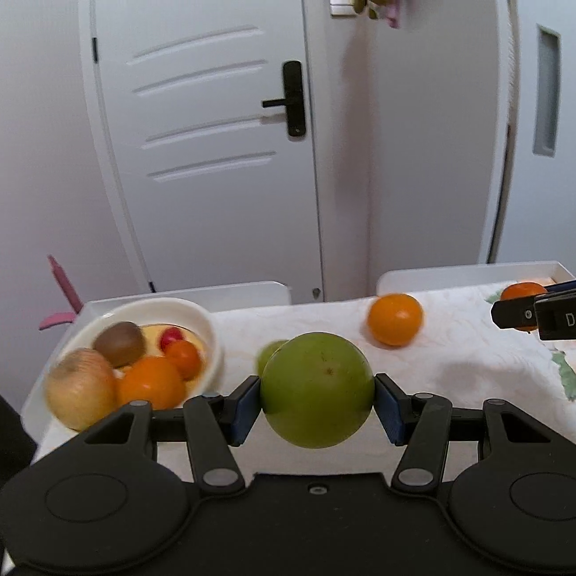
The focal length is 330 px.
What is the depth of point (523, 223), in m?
0.425
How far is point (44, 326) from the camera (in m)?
0.458
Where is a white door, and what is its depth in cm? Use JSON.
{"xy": [216, 146], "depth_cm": 102.4}
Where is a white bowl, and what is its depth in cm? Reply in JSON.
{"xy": [205, 325], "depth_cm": 33.2}
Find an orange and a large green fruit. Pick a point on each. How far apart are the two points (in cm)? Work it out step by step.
Orange: pixel (395, 318), depth ≈ 31.0 cm
Large green fruit: pixel (317, 390), depth ≈ 12.1 cm
Difference in the image plane ≈ 7.6 cm
Depth difference = 31.0 − 12.1 = 18.9 cm
Distance = √(difference in the image plane² + depth difference²) = √(7.6² + 18.9²) = 20.4 cm
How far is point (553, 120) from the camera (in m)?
0.323
